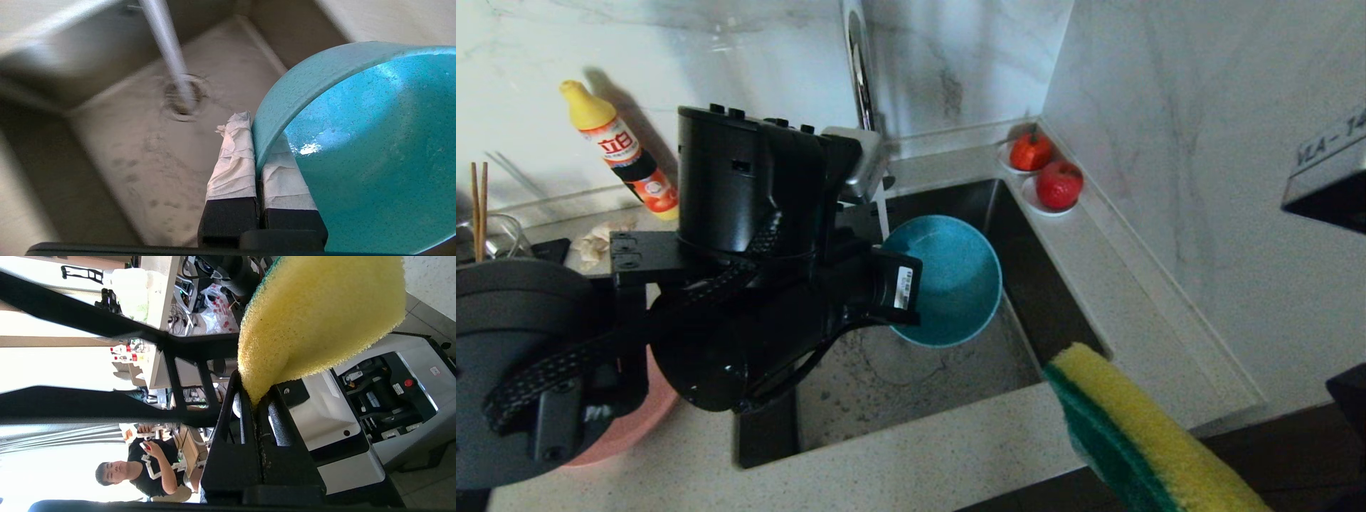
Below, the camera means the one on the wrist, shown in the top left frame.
How much greater is the camera distance to point (254, 85) than to point (140, 226)? [inches] Roughly is fine. Write numbers in words.
=> Three inches.
How much greater is the camera distance to point (198, 64) than to point (44, 230)? [inches] Roughly is fine. Write numbers in words.
=> Eleven inches.
How much greater is the camera distance to point (115, 160) than to point (395, 26)? [inches] Roughly is fine. Write numbers in words.
=> Six inches.
